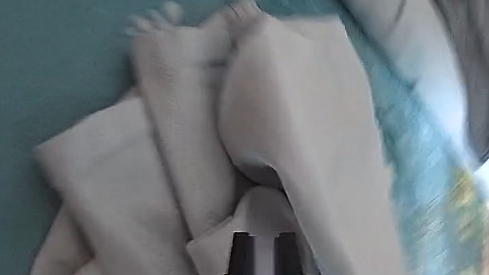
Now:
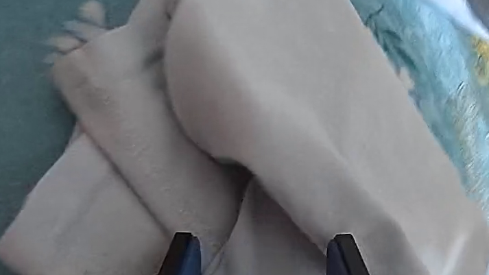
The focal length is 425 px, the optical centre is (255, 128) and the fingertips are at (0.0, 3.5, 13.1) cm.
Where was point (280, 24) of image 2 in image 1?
[316, 83]
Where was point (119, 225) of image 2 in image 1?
[141, 178]
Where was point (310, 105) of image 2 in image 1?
[318, 155]
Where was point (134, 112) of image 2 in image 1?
[186, 96]
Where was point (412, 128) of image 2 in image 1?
[382, 213]
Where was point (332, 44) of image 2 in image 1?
[347, 117]
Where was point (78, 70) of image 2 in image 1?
[156, 46]
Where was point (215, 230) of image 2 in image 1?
[215, 212]
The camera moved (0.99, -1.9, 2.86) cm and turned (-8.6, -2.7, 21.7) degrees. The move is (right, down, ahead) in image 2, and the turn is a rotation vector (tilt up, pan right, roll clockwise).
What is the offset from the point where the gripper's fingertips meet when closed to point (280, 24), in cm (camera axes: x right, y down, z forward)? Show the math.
In image 1: (316, 83)
Lens distortion: small
With the camera's turn undone = (316, 83) rotated by (8.6, 2.7, -21.7) degrees = (304, -6)
Shift in y = -6 − 24 = -30 px
Pixels from centre = -6 − 128 = -134 px
Depth = (focal length × move down − pixels from centre × move ahead) ÷ shift = (425 × (-1.9) − (-134) × 2.86) ÷ (-30) = (-807.5 − (-383.24)) ÷ (-30) = -424.26 ÷ (-30) = 14.1 cm
Right of the camera = (x − centre x) × depth ÷ focal length = (280 − 255) × 14.1 ÷ 425 = 0.8 cm
Down from the camera = (y − centre y) × depth ÷ focal length = (24 − 128) × 14.1 ÷ 425 = -3.5 cm
From the fingertips = (right, down, depth) − fingertips = (0.8, -3.5, 14.1) − (0.0, 3.5, 13.1) = (0.8, -7.0, 1.0) cm
Would closing now pinch that exact spot? no
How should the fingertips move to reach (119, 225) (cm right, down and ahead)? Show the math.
In image 1: (141, 178)
Lens distortion: small
With the camera's turn undone = (141, 178) rotated by (8.6, 2.7, -21.7) degrees = (177, 149)
Shift in y = 149 − 225 = -76 px
Pixels from centre = 149 − 128 = 21 px
Depth = (focal length × move down − pixels from centre × move ahead) ÷ shift = (425 × (-1.9) − 21 × 2.86) ÷ (-76) = (-807.5 − 60.06) ÷ (-76) = -867.56 ÷ (-76) = 11.4 cm
Right of the camera ≈ -3.9 cm
Down from the camera ≈ 2.8 cm
From the fingertips = (right, down, depth) − fingertips = (-3.9, 2.8, 11.4) − (0.0, 3.5, 13.1) = (-3.9, -0.7, -1.7) cm
Would closing now pinch that exact spot? maybe
